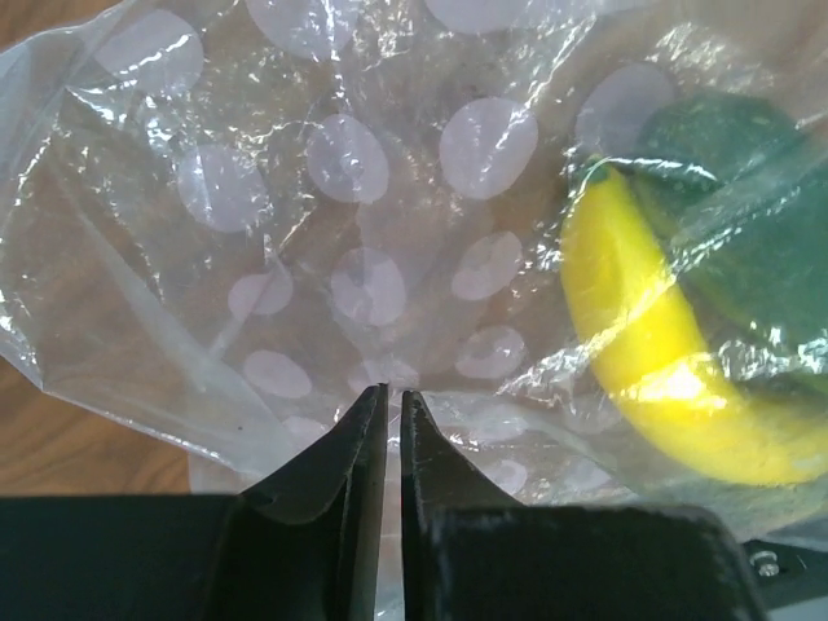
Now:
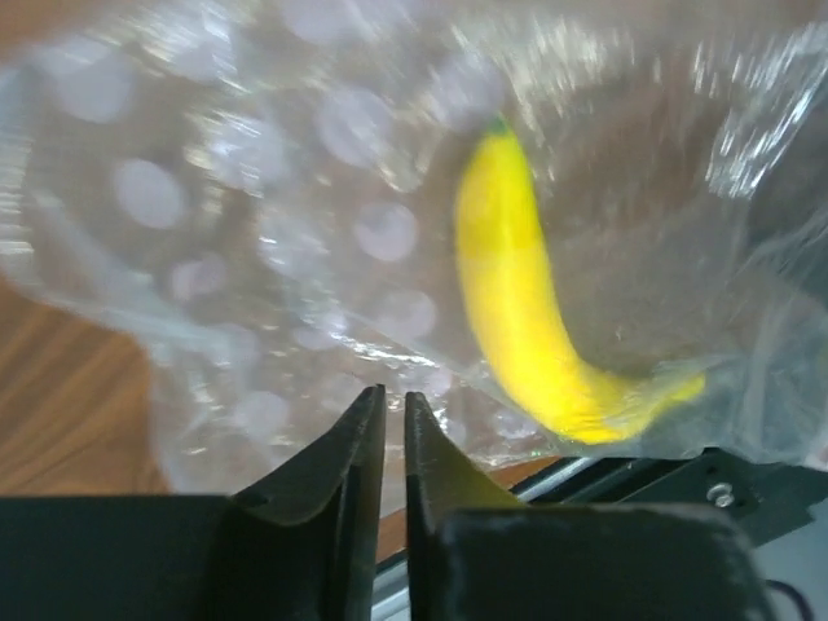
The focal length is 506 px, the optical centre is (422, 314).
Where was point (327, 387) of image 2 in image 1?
hidden
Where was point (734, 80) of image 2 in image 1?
out of view
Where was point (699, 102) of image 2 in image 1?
out of view
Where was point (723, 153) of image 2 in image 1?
out of view
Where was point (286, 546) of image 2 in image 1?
on the gripper
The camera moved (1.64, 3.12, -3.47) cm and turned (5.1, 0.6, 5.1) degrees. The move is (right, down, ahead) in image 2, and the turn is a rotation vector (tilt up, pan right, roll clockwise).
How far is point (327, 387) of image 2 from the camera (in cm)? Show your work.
Same point in image 1: hidden, so can't triangulate
Estimated depth ≈ 24.4 cm
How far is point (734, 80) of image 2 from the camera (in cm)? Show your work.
Same point in image 1: out of view, so can't triangulate
Estimated depth ≈ 17.8 cm
